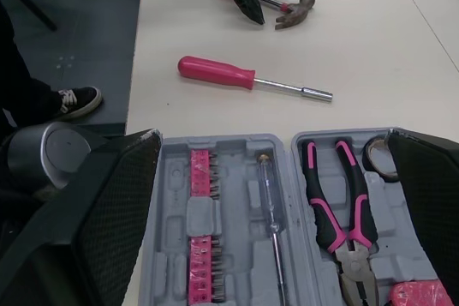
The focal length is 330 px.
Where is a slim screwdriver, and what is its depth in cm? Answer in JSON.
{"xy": [193, 68], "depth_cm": 36.6}
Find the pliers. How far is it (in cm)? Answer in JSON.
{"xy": [348, 249], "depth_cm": 26.3}
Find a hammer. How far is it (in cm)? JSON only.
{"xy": [295, 12], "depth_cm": 42.9}
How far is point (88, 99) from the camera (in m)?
1.17
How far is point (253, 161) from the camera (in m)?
0.31
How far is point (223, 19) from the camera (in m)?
0.44
